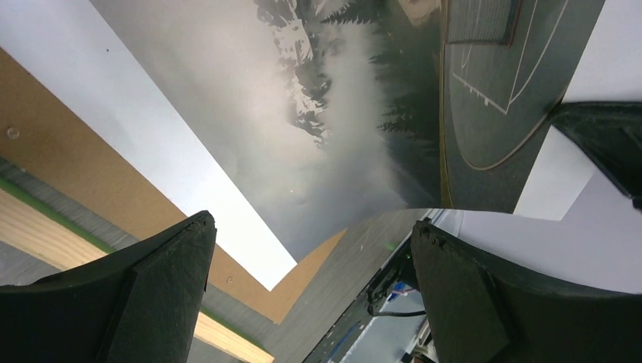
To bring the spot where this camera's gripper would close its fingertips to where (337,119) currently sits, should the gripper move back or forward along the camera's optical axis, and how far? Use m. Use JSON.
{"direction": "forward", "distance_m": 0.080}

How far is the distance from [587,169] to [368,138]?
6.07 inches

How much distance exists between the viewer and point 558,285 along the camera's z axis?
0.237 feet

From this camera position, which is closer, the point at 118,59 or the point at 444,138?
the point at 118,59

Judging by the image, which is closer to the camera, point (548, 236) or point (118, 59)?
point (118, 59)

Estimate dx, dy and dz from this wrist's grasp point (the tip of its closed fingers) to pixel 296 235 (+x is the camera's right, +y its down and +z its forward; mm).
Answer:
(-20, 32, 160)

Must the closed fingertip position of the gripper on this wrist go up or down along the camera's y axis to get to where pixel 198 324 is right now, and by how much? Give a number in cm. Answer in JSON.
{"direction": "down", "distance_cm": 8.9}

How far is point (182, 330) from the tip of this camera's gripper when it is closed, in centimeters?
6.7

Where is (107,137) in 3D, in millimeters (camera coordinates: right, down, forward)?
(-110, -23, 166)

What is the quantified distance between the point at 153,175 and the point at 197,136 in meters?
0.03

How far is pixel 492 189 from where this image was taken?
0.897ft

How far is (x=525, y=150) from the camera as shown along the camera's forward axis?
9.12 inches

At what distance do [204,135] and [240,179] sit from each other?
4.3 centimetres

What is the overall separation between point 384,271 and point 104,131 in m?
0.47

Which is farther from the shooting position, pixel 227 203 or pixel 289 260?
pixel 289 260

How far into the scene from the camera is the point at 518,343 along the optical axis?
6.9cm

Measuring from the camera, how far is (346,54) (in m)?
0.19

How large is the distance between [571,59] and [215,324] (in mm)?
296

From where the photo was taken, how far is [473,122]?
22.5 cm

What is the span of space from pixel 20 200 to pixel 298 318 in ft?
1.02

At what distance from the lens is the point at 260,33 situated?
17.7 cm

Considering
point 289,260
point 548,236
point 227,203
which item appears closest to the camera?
point 227,203

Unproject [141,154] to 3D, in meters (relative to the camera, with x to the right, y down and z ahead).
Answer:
(-0.101, -0.015, 0.182)

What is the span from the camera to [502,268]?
0.283ft

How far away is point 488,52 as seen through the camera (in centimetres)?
18.4

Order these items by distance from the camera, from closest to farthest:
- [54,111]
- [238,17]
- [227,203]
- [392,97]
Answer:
[54,111], [238,17], [392,97], [227,203]

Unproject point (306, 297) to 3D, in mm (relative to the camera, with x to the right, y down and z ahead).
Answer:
(-17, 137, 388)
